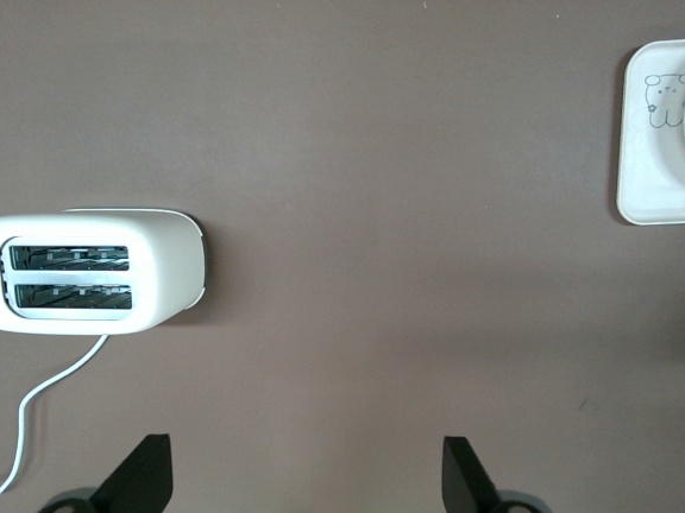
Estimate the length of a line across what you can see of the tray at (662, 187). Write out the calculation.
Physical size ≈ 22.1 cm
Edge pixels: (664, 40), (664, 223)
Apparent size = 223 - 40 = 183 px
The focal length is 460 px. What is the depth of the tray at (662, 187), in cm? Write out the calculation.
Depth = focal length × physical size / apparent size = 460 × 22.1 / 183 = 55.6 cm
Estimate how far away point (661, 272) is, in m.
0.613
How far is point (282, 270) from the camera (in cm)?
63.6
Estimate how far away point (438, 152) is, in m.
0.597
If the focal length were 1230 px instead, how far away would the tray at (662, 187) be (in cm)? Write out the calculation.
Depth = focal length × physical size / apparent size = 1230 × 22.1 / 183 = 148.5 cm
